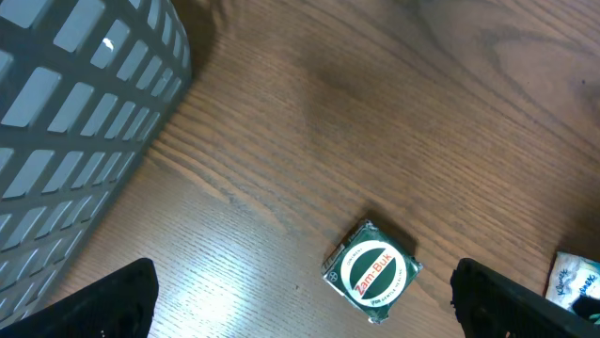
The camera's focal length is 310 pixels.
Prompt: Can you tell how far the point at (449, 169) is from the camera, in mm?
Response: 289 millimetres

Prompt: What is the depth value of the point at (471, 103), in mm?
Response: 291 millimetres

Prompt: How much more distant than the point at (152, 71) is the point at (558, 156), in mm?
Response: 89 millimetres

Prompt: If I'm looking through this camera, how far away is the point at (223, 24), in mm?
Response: 290 millimetres

